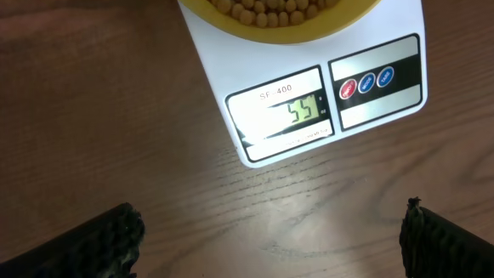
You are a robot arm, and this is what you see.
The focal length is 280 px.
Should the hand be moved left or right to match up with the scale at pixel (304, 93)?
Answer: Right
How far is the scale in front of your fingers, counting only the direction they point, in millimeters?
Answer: 111 mm
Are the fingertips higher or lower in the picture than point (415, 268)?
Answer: Higher
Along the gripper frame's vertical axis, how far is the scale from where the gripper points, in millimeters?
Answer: 7 mm up
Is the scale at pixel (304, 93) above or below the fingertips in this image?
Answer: Above
